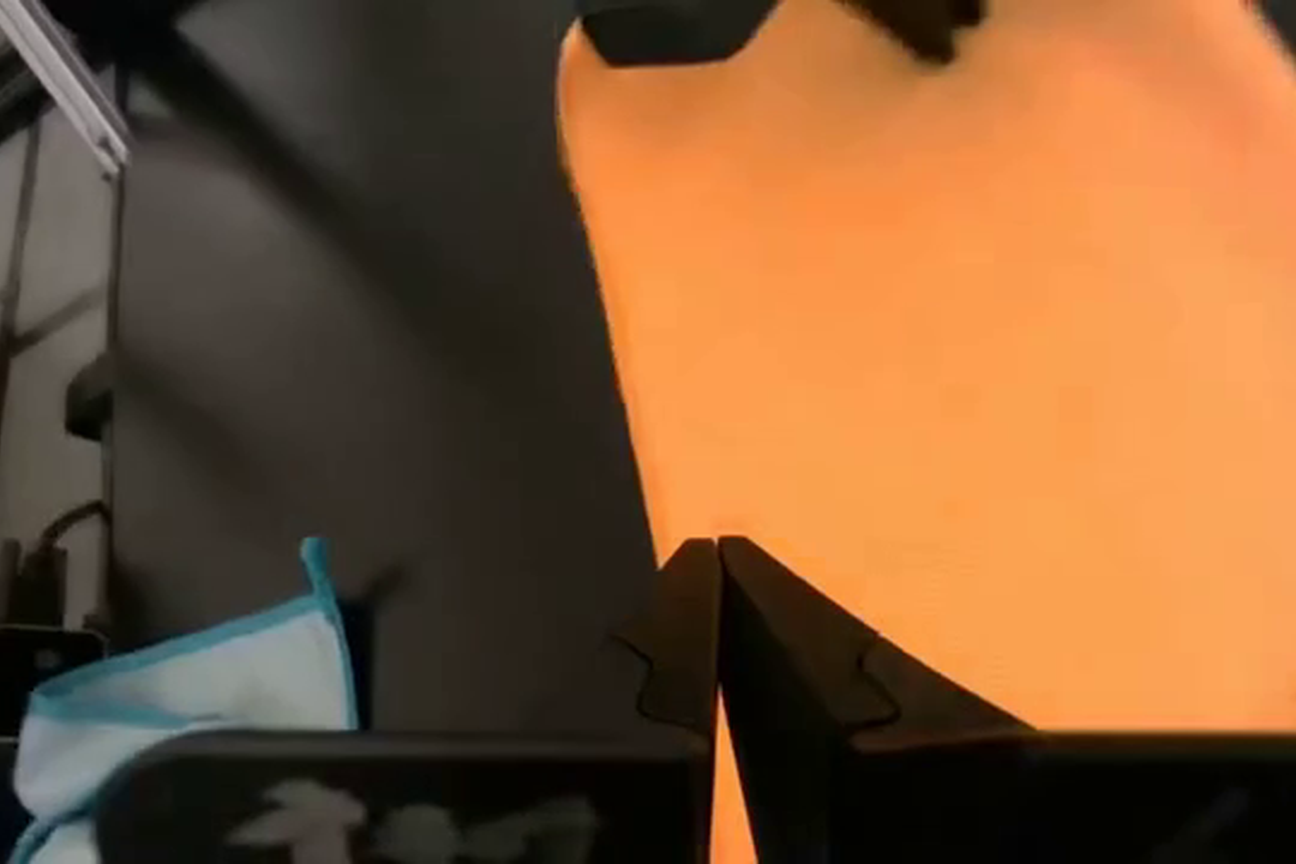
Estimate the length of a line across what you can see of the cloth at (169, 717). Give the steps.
Physical span: about 12.9 cm
Endpoints: (20, 796), (341, 628)
Span in the image = sqrt((341 - 20)^2 + (796 - 628)^2) = 362 px
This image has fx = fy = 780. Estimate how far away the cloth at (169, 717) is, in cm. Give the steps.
Distance = focal length * physical span / span in the image = 780 * 12.9 / 362 = 27.8 cm
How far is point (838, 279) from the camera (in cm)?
22.7
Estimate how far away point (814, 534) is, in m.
0.207
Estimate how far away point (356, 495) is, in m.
0.288
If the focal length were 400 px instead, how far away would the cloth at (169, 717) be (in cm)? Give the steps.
Distance = focal length * physical span / span in the image = 400 * 12.9 / 362 = 14.3 cm
